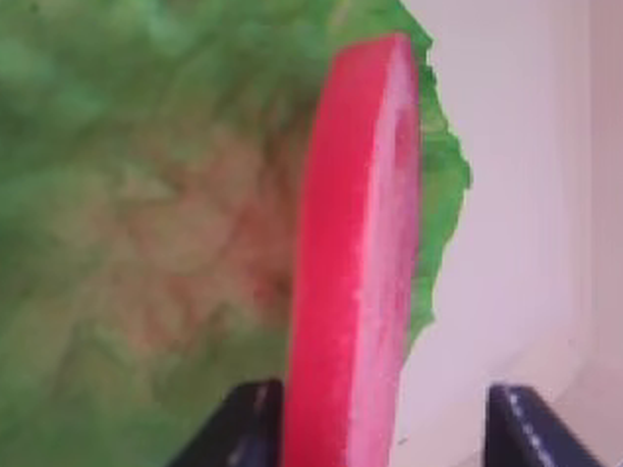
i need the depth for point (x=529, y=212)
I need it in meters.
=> Somewhere near 0.232 m.
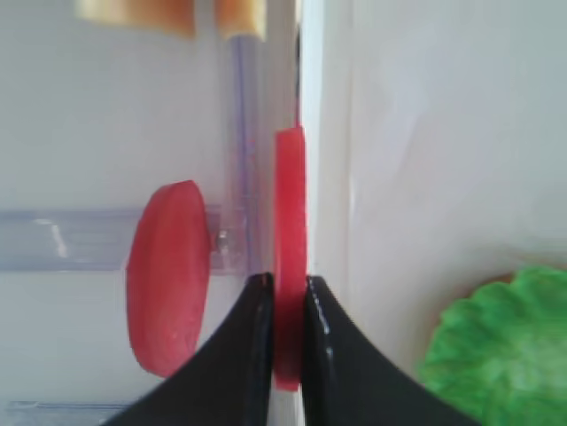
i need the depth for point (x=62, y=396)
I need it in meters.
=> Somewhere near 0.272 m.
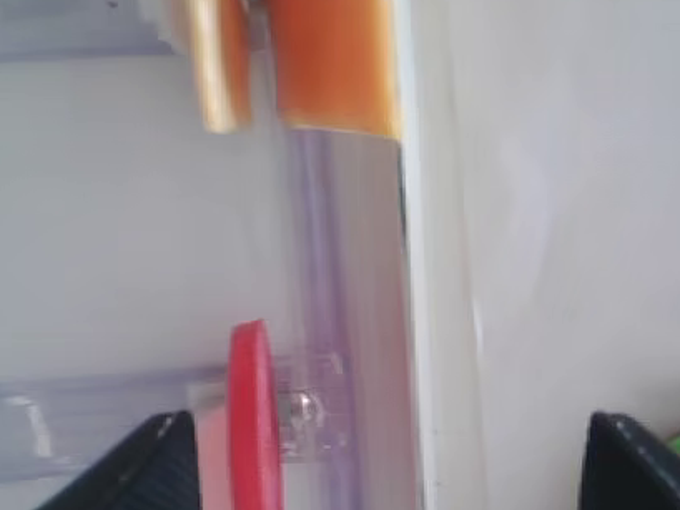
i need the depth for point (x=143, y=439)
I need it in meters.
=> Somewhere near 0.107 m.
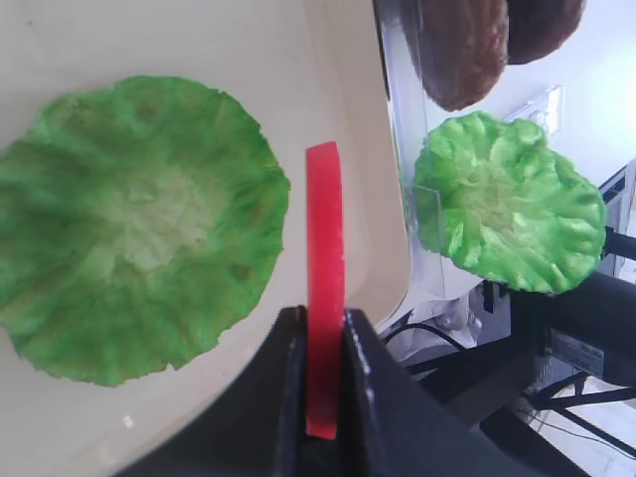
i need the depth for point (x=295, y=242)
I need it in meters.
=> Somewhere near 0.258 m.
